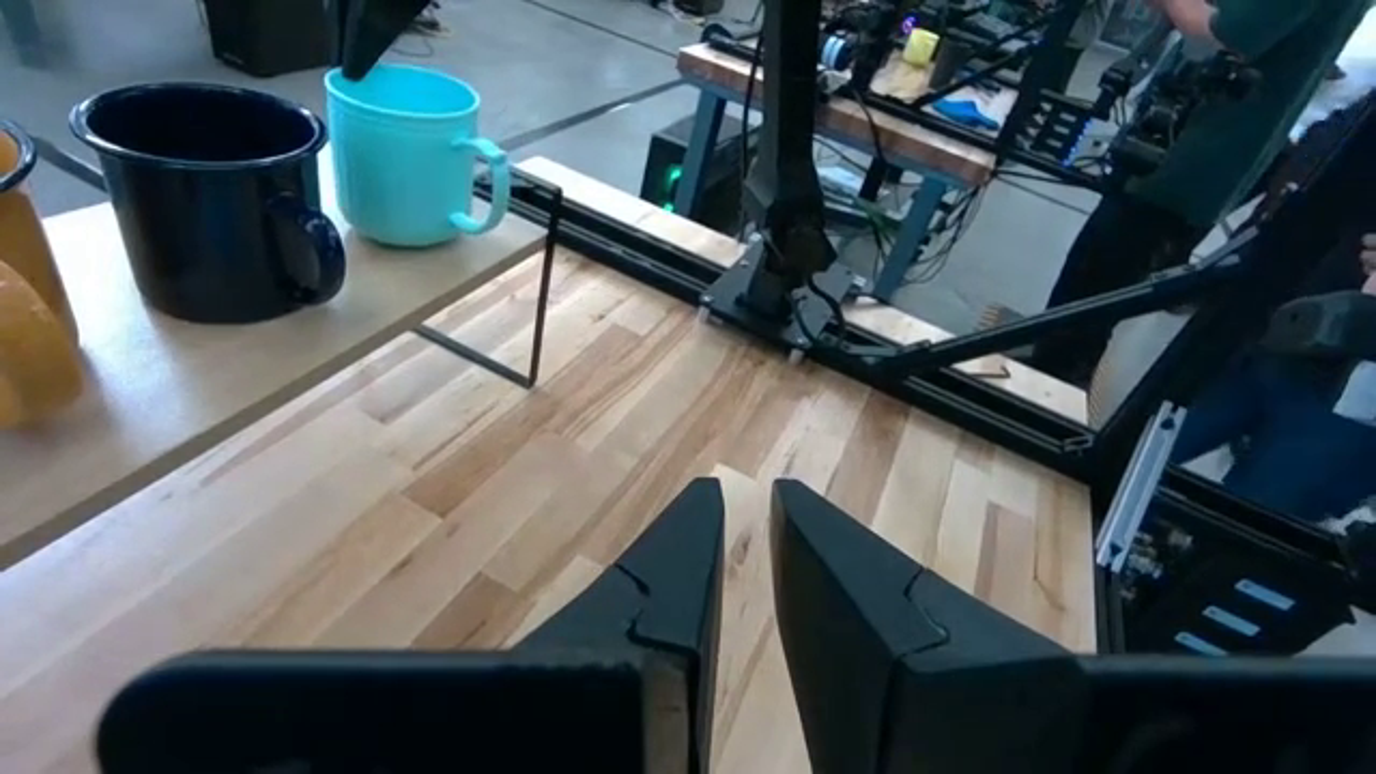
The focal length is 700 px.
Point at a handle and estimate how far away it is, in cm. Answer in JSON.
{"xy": [308, 218], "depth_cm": 33.5}
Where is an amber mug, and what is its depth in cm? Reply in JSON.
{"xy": [39, 362], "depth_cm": 24.8}
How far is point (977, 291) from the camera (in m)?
2.921
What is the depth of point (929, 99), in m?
1.773
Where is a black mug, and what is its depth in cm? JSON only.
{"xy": [237, 228], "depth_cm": 32.8}
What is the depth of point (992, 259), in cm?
323.2
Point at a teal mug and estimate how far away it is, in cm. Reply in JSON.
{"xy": [409, 147], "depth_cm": 40.9}
